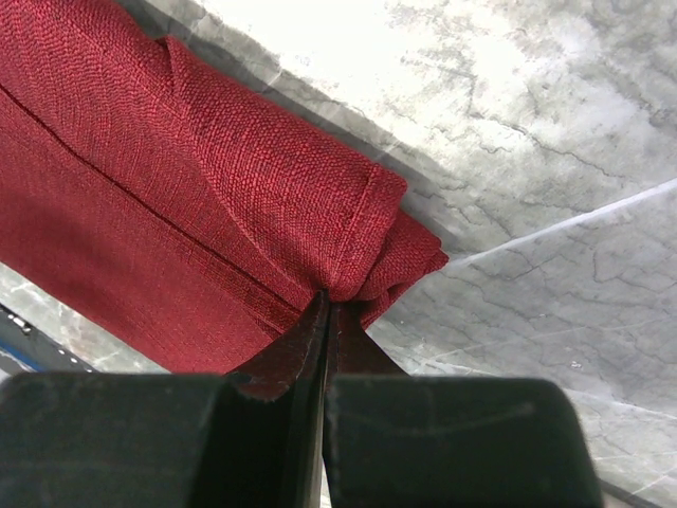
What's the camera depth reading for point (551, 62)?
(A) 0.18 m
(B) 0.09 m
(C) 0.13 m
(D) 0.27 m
B
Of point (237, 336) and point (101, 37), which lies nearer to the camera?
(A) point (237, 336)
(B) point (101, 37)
B
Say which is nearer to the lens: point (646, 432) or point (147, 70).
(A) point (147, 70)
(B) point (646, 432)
A
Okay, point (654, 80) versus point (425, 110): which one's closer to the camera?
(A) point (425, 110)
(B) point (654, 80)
B
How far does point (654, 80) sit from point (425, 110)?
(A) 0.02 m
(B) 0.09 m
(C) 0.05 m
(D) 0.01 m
C
